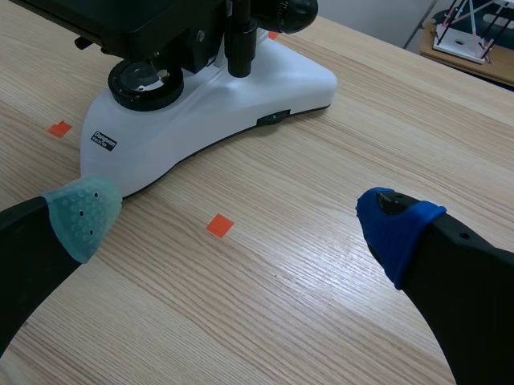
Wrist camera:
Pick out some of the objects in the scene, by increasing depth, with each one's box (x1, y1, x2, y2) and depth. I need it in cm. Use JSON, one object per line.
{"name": "white microscope", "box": [11, 0, 337, 197], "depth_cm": 29.9}
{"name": "orange tape square", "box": [206, 213, 234, 238], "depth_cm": 30.5}
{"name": "orange tape square", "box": [47, 120, 71, 138], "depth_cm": 34.6}

